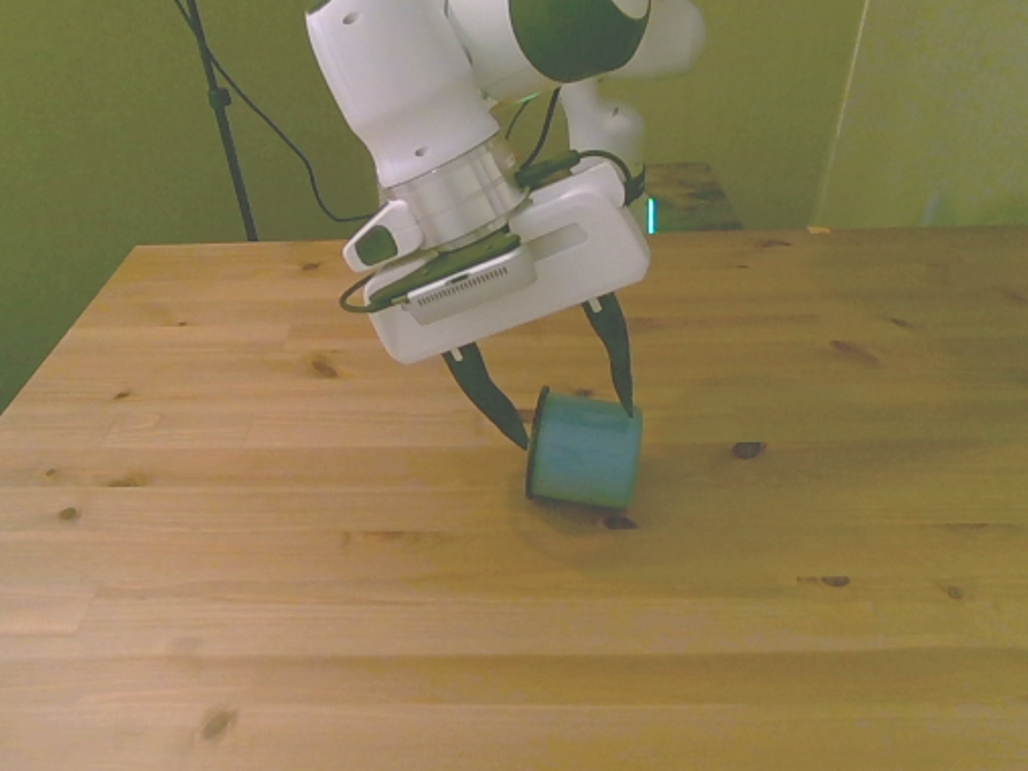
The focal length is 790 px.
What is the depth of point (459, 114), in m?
0.490
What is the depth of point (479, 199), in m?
0.497
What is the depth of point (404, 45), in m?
0.468
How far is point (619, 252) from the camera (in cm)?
51.1
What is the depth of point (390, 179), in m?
0.504
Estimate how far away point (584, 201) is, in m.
0.502
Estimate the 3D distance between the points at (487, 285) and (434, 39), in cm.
16.3
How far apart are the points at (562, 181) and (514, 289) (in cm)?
7.9
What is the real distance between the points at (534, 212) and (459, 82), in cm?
9.4
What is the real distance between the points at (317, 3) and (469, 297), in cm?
21.0
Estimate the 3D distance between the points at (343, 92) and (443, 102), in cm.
6.2
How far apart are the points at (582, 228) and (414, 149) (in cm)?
11.9
